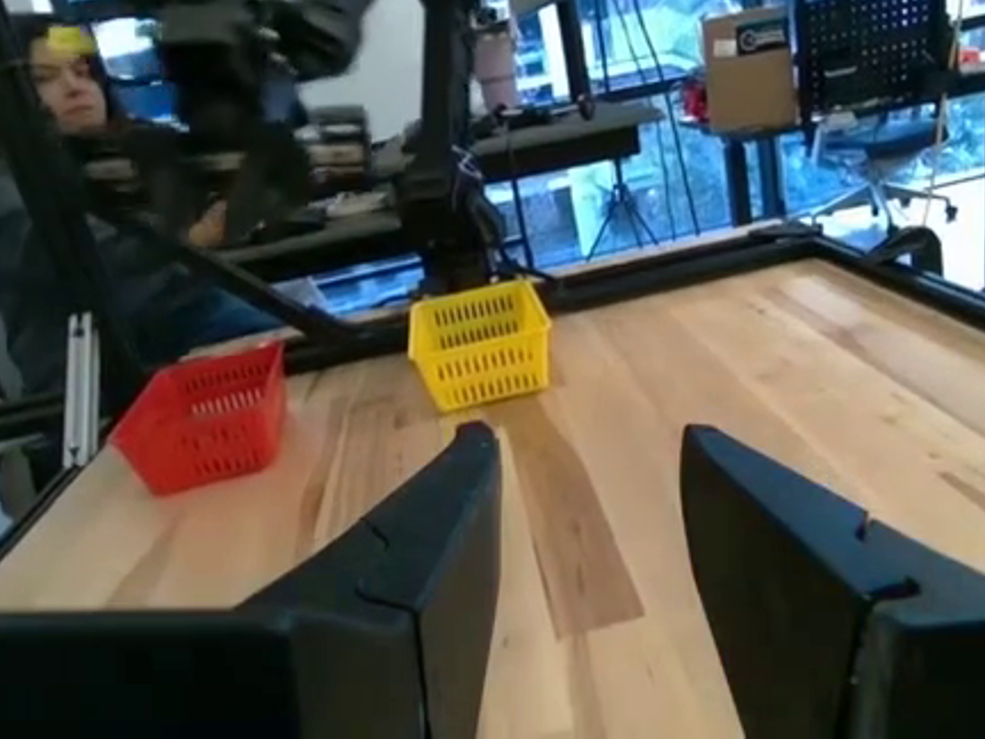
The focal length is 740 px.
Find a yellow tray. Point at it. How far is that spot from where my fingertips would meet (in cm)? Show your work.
Where the fingertips would meet: at (604, 455), depth ≈ 10.9 cm
Yellow tray: at (468, 320), depth ≈ 69.5 cm
Ahead = object depth − fingertip depth = 69.5 − 10.9 = 58.6 cm
Right of the fingertips ≈ -7.1 cm
Down from the fingertips ≈ -2.6 cm
Distance = √(ahead² + right² + down²) = √(58.6² + (-7.1)² + (-2.6)²) = 59.1 cm
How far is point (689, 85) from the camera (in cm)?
288.4
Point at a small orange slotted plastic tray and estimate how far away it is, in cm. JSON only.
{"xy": [194, 434], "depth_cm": 53.8}
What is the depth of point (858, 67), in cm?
223.6
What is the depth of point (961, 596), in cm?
6.0
